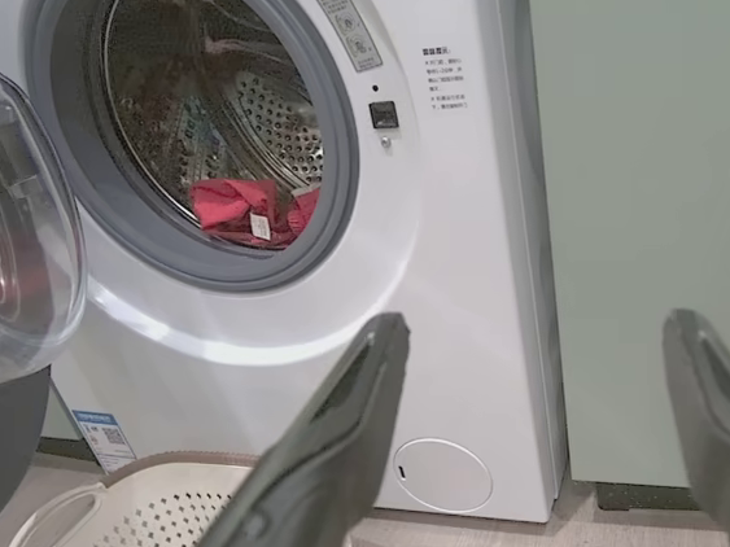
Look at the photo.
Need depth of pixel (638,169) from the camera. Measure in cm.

48.5

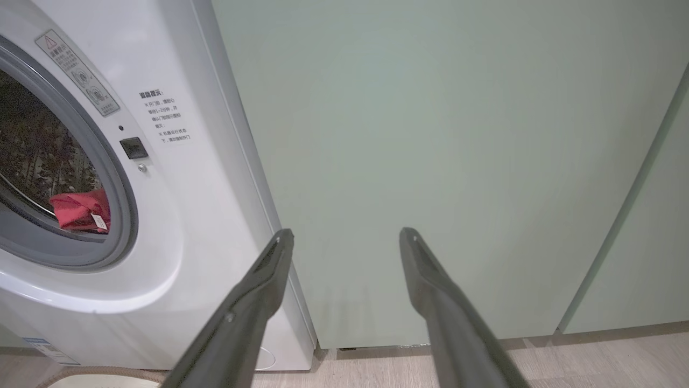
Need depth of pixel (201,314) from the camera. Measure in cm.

42.0

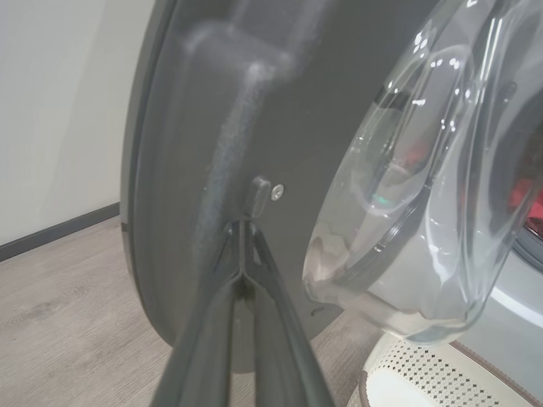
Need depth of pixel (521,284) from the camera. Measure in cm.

47.1

